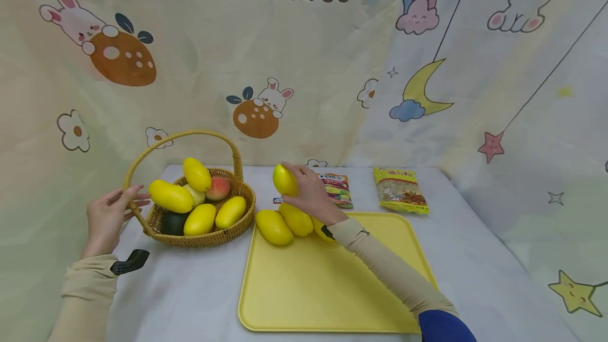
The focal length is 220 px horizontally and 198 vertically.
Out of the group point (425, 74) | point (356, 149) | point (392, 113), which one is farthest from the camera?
point (356, 149)

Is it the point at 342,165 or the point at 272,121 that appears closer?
the point at 272,121

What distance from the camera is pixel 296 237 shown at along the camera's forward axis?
0.565 metres

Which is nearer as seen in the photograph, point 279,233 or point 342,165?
point 279,233

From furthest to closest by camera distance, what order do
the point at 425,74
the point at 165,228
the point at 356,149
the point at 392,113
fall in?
the point at 356,149 → the point at 392,113 → the point at 425,74 → the point at 165,228

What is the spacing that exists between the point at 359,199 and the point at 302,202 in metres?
0.308

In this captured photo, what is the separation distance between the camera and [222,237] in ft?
1.714

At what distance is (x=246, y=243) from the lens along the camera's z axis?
56.6 cm

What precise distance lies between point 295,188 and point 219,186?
260 mm

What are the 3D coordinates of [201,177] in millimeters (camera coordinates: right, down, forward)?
(-261, 19, 571)

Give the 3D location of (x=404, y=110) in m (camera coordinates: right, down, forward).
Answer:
(0.306, -0.200, 0.666)

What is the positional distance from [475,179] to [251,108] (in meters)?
0.724

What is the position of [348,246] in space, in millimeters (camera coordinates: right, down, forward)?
(82, 151, 397)

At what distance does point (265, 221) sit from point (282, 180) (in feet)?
0.525

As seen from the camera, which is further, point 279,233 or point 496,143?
point 496,143

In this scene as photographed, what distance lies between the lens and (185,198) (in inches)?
20.78

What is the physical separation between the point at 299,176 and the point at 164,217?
0.357 metres

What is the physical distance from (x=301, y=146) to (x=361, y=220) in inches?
12.70

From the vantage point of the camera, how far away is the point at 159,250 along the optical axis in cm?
54.3

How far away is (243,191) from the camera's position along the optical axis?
62.2 centimetres

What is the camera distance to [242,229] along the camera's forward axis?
0.554 m

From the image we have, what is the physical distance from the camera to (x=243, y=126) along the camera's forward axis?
2.175ft

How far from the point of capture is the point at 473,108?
645mm
